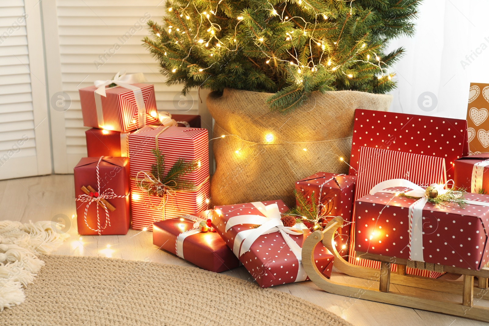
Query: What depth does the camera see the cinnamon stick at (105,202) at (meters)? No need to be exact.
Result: roughly 1.7 m
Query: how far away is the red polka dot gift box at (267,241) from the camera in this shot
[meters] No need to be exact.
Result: roughly 1.5 m
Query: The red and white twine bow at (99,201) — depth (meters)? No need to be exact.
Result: roughly 1.7 m
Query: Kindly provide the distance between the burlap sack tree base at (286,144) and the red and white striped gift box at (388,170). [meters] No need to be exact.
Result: roughly 0.3 m
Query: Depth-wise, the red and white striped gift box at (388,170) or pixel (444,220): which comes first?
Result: pixel (444,220)
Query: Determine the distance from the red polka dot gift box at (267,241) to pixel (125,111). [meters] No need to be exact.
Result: roughly 0.6 m
